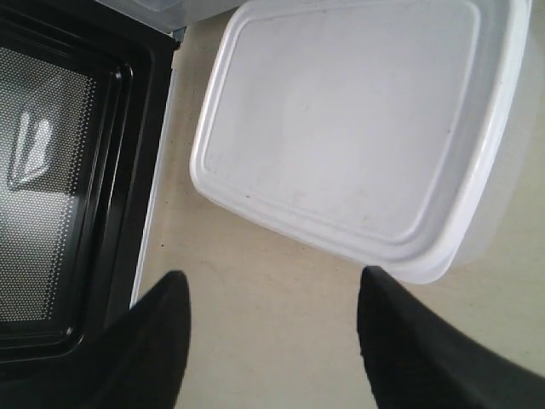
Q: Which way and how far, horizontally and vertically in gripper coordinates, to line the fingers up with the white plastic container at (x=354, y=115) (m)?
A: Right by 0.044m, up by 0.032m.
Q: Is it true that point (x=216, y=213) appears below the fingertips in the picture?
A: No.
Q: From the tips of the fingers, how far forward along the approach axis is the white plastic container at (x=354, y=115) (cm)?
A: 10.9cm.
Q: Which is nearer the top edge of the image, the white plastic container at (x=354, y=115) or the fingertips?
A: The white plastic container at (x=354, y=115).
